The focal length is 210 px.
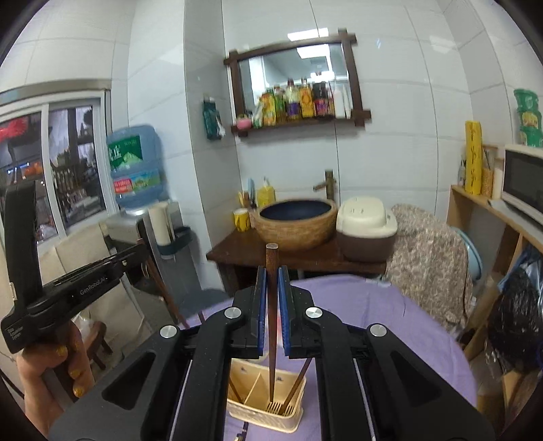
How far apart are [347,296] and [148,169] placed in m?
0.940

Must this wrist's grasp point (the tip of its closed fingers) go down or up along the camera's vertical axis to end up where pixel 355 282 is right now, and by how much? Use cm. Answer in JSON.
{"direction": "down", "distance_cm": 15.9}

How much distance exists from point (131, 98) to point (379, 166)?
1.466 m

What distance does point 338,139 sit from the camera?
1.005 metres

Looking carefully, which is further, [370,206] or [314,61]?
[314,61]

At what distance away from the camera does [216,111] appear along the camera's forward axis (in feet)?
3.084

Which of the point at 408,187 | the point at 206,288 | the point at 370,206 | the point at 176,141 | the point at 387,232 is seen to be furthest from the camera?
the point at 206,288

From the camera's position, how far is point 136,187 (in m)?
0.781

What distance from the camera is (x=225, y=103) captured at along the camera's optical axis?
1072 mm

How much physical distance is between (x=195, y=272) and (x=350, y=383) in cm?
120.1

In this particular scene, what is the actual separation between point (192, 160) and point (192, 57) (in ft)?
1.818

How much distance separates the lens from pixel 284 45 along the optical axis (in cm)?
84.9

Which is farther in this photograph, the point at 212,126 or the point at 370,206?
the point at 212,126

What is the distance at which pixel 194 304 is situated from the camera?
965 mm

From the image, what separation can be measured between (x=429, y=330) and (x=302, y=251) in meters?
0.586

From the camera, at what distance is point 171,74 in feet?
2.440

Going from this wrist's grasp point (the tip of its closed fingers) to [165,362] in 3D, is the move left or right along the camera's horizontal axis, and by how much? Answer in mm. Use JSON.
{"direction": "left", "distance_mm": 31}

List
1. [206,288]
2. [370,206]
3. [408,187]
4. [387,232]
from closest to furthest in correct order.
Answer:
[387,232] → [370,206] → [408,187] → [206,288]

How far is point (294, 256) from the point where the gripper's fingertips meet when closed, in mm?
717

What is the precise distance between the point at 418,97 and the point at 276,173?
94.3 cm

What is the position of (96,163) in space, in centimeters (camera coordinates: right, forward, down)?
(-96.7, 82.2, -30.8)

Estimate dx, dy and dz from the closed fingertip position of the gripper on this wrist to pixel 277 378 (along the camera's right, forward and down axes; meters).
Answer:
(0.007, 0.112, 0.198)

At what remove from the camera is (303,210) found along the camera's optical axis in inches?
41.93

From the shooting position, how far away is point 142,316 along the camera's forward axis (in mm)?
1025

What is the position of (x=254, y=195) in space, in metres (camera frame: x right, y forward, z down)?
(-0.103, 1.240, -0.142)

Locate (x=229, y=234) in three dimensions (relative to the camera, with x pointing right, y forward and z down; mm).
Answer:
(-233, 1149, 85)

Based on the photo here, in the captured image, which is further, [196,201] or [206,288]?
[206,288]
